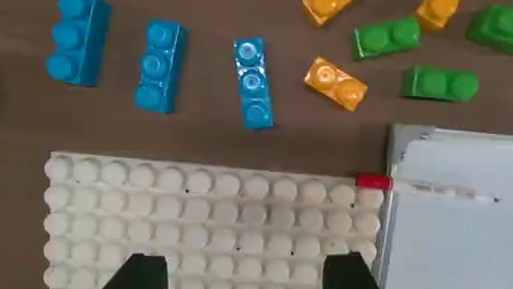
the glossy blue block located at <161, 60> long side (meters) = 0.090
